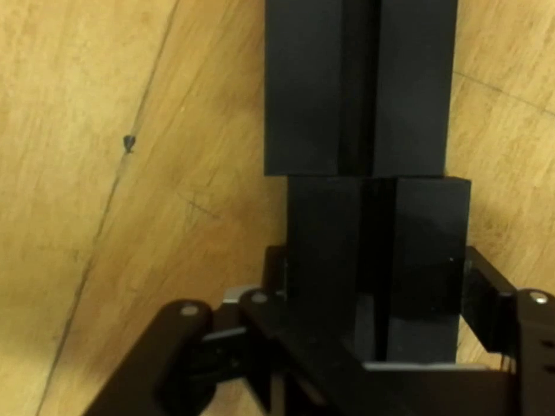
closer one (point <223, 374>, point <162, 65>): point <223, 374>
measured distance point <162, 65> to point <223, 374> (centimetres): 11
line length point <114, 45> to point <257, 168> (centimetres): 7
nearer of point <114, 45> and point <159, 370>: point <159, 370>
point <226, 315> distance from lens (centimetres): 12
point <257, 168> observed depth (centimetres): 16
